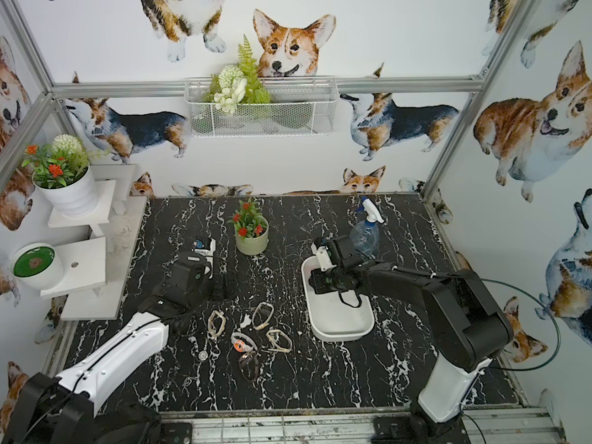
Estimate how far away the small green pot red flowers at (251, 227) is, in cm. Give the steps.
Edge pixels: (234, 227), (268, 227)
Actual span ~ 10.3 cm
Span in pixels = 268 - 234 = 34 px
Focal length ~ 340 px
Depth = focal length * actual span / span in pixels = 340 * 10.3 / 34 = 103.0 cm
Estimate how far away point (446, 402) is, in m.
0.601
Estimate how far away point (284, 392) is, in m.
0.822
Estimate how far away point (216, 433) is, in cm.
76.9
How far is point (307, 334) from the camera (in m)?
0.913
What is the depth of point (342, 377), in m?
0.845
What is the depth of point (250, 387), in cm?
82.8
